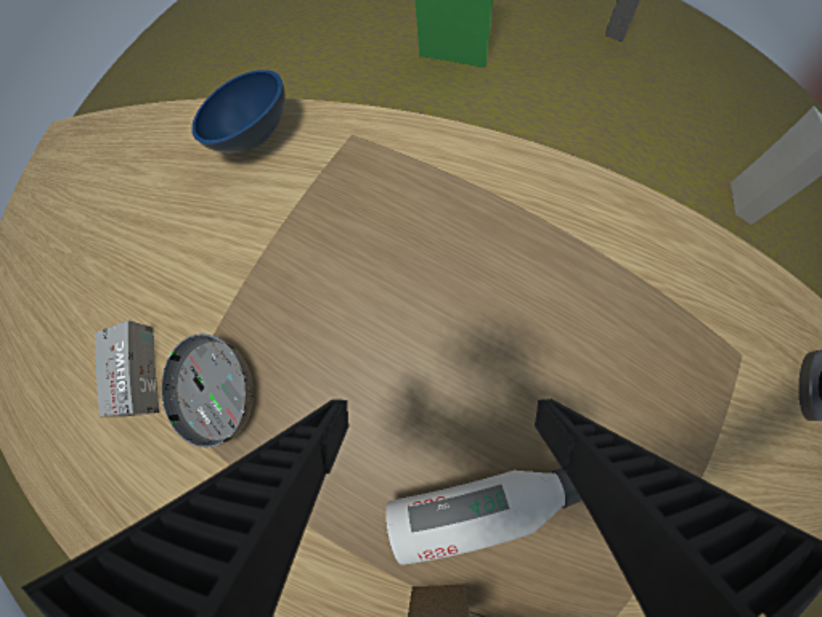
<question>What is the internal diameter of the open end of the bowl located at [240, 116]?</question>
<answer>about 10.1 cm</answer>
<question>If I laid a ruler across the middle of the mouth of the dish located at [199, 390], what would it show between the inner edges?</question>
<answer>about 9.4 cm</answer>
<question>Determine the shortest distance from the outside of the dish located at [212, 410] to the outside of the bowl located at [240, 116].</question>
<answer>about 17.9 cm</answer>
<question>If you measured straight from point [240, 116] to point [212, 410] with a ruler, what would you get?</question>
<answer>about 32.3 cm</answer>
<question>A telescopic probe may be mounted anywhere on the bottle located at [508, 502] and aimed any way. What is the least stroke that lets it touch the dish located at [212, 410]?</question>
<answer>about 12.8 cm</answer>
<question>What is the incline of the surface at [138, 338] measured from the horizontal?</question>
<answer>about 90 deg</answer>
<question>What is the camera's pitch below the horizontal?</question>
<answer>about 76 deg</answer>
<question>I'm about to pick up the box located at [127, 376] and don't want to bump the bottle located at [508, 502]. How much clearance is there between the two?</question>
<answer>about 23.8 cm</answer>
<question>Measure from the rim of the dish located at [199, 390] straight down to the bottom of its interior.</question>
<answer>about 1.9 cm</answer>
